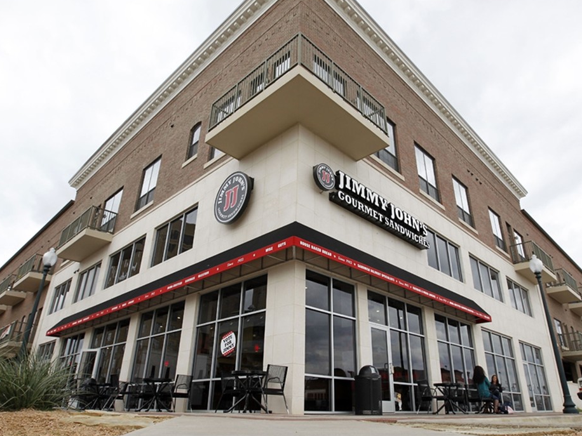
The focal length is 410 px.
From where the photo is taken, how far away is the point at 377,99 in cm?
1507

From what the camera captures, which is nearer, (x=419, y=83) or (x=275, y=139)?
(x=275, y=139)

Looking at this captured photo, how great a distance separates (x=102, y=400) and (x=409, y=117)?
16.8 metres

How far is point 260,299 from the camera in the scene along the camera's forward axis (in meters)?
11.0

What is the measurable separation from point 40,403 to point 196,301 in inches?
236

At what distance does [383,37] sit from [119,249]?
50.3 feet

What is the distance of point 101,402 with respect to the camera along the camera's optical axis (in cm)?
1458

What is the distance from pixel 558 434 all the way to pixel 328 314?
6095mm

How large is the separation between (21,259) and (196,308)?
33.2m

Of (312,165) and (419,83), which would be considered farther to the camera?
(419,83)

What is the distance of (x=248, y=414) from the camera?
885 centimetres

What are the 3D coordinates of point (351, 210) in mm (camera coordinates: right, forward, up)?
(1846, 12272, 232)

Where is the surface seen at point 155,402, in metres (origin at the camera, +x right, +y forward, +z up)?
(-4.22, 12.81, -5.77)

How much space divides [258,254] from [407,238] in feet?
20.8

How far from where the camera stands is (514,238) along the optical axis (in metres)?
25.1

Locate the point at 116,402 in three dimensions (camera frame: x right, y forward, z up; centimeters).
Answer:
(-617, 1454, -655)

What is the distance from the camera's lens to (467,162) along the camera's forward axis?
74.8 feet

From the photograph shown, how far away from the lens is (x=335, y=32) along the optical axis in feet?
49.3

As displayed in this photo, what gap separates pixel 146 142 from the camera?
21655mm

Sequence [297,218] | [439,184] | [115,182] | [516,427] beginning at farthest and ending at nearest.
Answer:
1. [115,182]
2. [439,184]
3. [297,218]
4. [516,427]

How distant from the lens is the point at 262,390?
8.71m

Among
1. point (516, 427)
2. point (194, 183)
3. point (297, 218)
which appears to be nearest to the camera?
point (516, 427)
